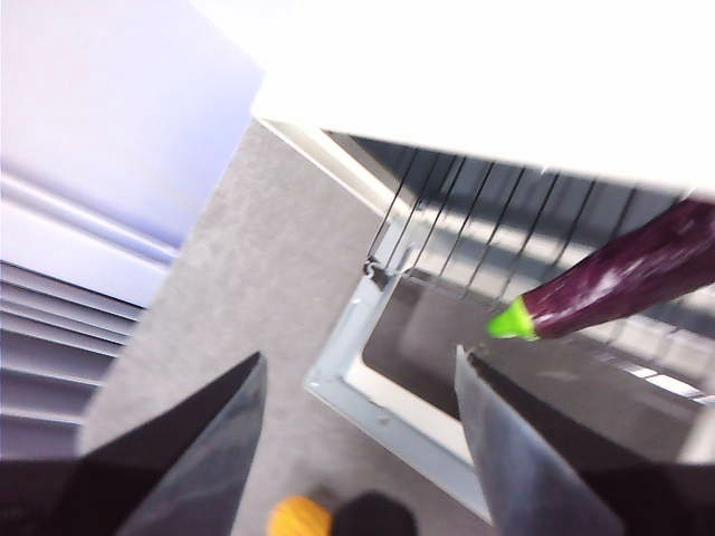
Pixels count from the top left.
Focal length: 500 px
To be level with the eggplant located at (626, 274), the gripper must still advance 0.105 m.
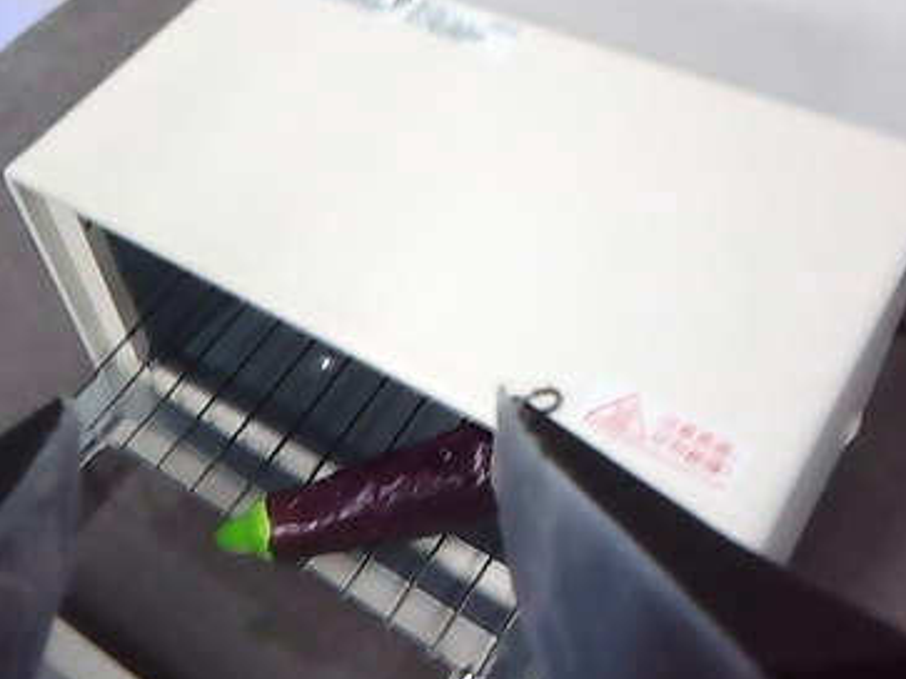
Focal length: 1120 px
To be level with the eggplant located at (390, 493), the gripper must still advance 0.290 m.
